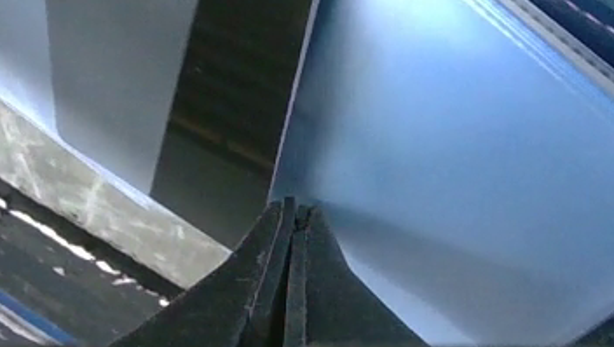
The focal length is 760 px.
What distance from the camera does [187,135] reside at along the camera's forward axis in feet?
0.495

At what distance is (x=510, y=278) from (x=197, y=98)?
6.5 centimetres

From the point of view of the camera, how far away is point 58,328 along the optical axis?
0.912 feet

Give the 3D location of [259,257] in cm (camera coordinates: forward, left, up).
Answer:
(11.1, 0.7, -1.2)

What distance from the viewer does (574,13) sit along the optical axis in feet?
0.328

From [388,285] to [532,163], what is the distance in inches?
1.78

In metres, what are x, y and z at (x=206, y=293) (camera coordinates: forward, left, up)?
(0.098, 0.013, -0.015)

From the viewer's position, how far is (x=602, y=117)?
0.105m

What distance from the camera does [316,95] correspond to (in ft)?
0.420

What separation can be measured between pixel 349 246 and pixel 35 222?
128mm

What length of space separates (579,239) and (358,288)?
0.043m

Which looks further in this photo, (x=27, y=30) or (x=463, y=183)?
(x=27, y=30)

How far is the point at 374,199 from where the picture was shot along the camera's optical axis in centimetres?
13.7

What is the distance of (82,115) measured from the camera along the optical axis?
0.166 m

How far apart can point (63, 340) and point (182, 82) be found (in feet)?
0.552

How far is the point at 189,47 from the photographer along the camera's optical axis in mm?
135

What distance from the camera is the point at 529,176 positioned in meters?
0.118

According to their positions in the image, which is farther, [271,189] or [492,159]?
[271,189]

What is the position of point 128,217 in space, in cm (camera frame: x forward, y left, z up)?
(20.4, 4.8, -1.1)

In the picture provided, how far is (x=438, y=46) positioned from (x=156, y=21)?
53mm

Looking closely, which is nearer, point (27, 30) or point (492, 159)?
point (492, 159)
